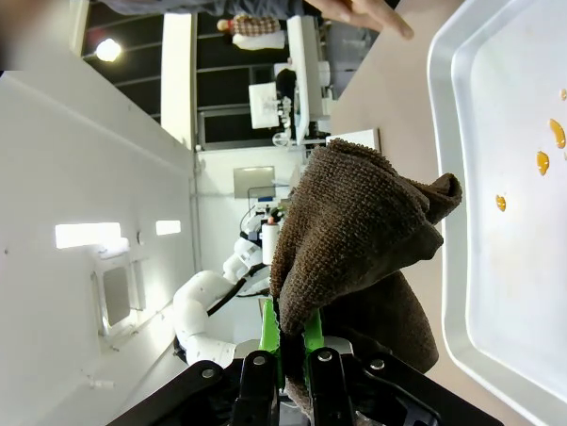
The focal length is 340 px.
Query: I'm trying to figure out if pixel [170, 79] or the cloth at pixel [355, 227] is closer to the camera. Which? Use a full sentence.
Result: Of pixel [170, 79] and the cloth at pixel [355, 227], the lower depth value goes to the cloth at pixel [355, 227].
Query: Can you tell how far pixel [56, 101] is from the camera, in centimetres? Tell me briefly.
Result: From the lens, pixel [56, 101] is about 201.0 cm away.
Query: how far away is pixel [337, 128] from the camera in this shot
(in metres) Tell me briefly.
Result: The range from the camera to pixel [337, 128] is 1.004 m.
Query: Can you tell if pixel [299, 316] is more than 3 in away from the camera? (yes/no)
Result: Yes.
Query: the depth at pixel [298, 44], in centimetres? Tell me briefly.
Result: The distance from the camera to pixel [298, 44] is 185.4 cm.
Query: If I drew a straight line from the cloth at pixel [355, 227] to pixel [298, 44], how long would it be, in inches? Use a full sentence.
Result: The real-world distance between the cloth at pixel [355, 227] and pixel [298, 44] is approximately 78.8 in.
